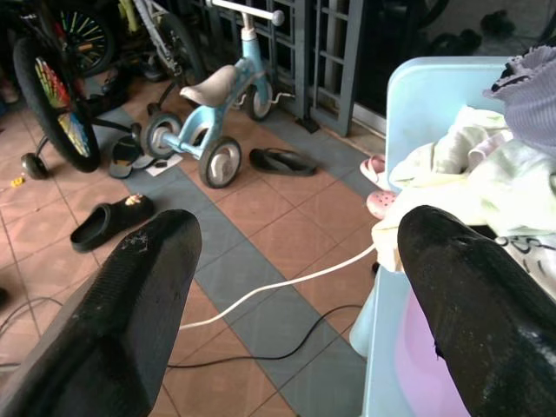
<question>For this image, determine the depth of the spot at pixel [84, 220]. Report lengths in mm. Digits only.</question>
<answer>1045</answer>
<question>For this image, determine the depth of the floor near [276, 317]. Report lengths in mm. Digits only.</question>
<answer>879</answer>
<question>For this image, determine the depth of the spot at pixel [309, 286]. Report lengths in mm. Digits only.</question>
<answer>922</answer>
<question>For this image, determine the depth of the spot at pixel [480, 360]. Report lengths in mm. Digits only.</question>
<answer>67</answer>
<question>For this image, determine the depth of the spot at pixel [541, 94]. Report lengths in mm. Digits only.</question>
<answer>200</answer>
